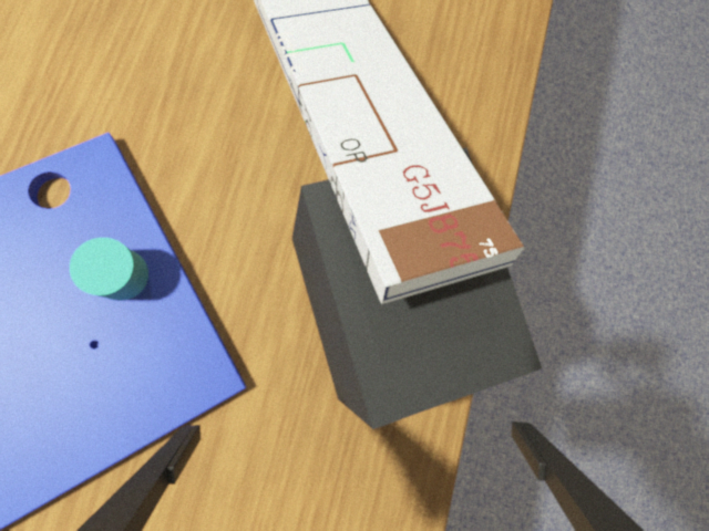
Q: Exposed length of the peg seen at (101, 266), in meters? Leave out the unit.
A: 0.024
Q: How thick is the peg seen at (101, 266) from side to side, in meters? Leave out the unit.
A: 0.023
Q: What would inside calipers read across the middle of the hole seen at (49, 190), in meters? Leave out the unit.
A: 0.018
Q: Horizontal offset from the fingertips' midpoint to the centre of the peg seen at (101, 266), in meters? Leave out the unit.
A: 0.105
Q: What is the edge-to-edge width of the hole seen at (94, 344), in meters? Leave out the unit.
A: 0.004
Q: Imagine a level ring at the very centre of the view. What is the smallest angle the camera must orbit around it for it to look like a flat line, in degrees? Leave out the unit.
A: 76
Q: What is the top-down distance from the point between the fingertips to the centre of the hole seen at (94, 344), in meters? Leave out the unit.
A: 0.101
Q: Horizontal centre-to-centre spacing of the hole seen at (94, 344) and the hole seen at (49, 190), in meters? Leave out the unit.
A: 0.073
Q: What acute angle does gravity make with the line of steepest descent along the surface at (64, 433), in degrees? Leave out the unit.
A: 90
